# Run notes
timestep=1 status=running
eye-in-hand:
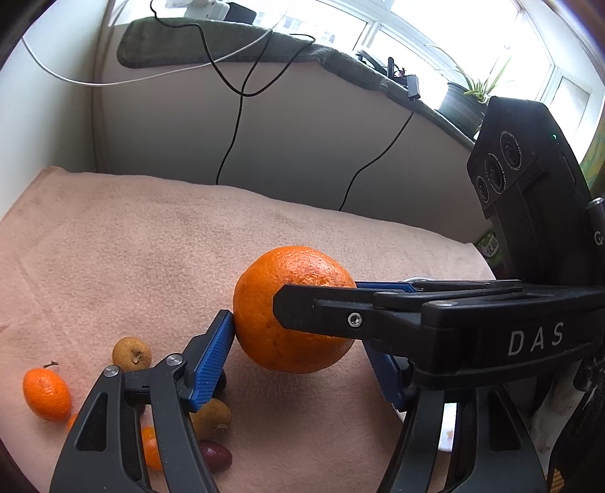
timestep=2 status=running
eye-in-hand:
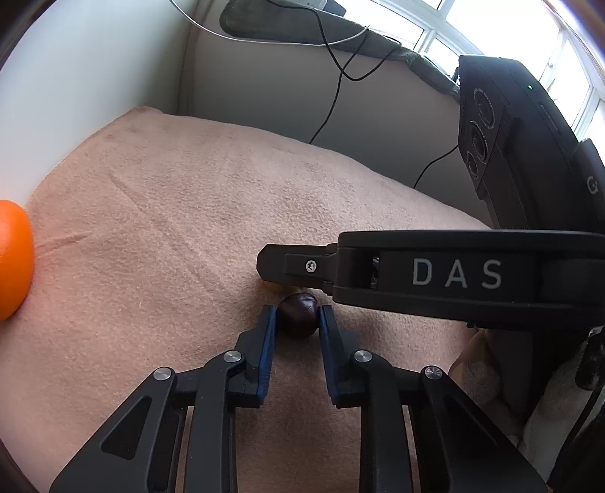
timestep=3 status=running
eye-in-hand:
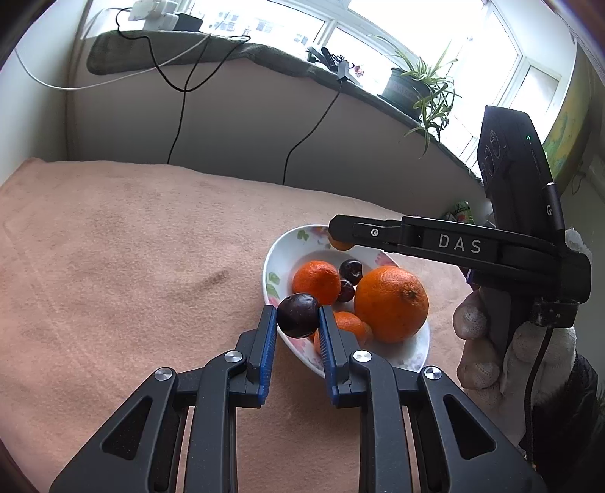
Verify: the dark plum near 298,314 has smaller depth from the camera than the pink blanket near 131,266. yes
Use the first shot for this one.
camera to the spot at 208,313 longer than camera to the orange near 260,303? yes
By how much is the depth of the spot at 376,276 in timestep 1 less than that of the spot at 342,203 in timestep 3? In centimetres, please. 13.6 cm
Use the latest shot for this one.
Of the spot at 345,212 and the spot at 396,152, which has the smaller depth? the spot at 345,212
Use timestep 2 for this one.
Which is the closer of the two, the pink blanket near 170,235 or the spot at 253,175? the pink blanket near 170,235
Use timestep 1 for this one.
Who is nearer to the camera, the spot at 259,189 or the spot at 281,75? the spot at 281,75
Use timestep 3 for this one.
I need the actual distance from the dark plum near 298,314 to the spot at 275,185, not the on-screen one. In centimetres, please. about 26.4 cm
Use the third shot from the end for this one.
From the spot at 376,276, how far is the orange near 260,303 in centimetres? about 17.1 cm
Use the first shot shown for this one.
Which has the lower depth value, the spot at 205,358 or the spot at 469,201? the spot at 205,358
